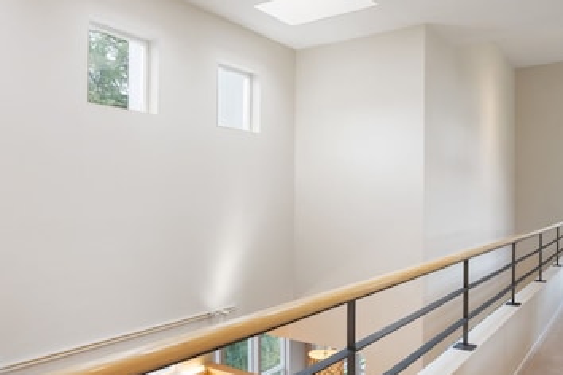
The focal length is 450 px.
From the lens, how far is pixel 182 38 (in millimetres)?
4348

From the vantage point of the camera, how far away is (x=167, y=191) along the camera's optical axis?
424 centimetres

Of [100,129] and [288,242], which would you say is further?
[288,242]

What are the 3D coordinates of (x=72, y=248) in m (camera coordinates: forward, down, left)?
(3.56, 0.47, 1.58)

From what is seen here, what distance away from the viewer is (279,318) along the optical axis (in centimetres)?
113

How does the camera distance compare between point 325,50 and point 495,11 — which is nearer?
point 495,11

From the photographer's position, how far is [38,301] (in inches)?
133

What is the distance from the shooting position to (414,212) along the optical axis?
4.63 metres

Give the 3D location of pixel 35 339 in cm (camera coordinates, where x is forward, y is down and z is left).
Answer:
(334, 109, 174)

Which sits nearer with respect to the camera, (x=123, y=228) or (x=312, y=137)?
(x=123, y=228)

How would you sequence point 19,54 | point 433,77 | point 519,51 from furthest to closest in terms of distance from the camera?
point 519,51, point 433,77, point 19,54

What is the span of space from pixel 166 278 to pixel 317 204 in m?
2.03

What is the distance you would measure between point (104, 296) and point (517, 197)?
22.4ft

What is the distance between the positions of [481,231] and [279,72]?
3.47 metres

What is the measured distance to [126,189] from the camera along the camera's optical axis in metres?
3.91

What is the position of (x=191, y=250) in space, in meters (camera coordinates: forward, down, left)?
(4.42, 0.61, 0.85)

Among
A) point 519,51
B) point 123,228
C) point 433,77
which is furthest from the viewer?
point 519,51

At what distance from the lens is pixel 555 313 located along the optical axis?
4411 mm

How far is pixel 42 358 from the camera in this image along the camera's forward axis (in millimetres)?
3339

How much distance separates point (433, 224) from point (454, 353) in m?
2.74

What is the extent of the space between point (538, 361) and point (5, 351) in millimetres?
3781

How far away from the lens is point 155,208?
413 centimetres

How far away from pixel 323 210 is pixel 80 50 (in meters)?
3.00
